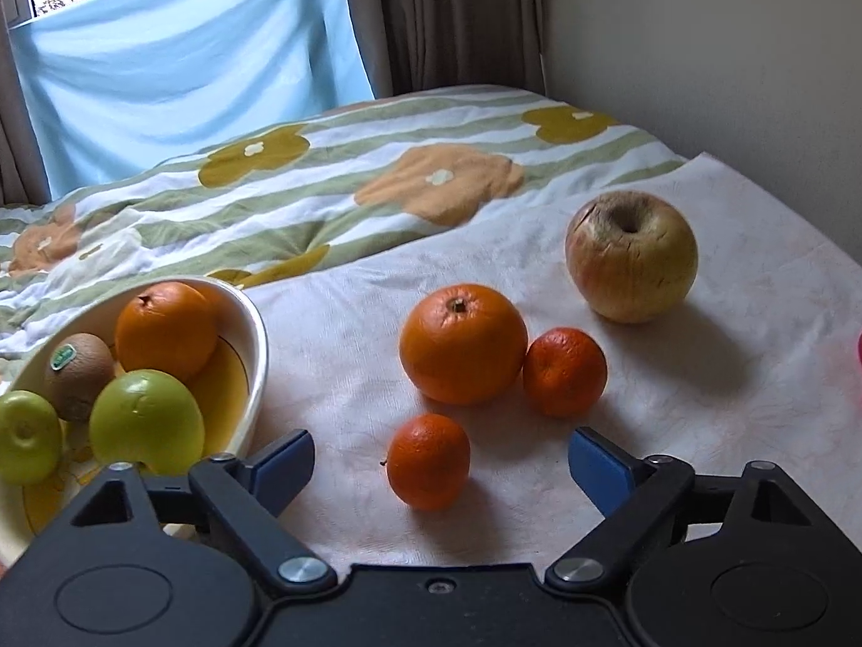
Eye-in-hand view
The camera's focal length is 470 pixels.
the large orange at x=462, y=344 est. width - 5.6 centimetres
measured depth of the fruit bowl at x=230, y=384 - 22.3 centimetres
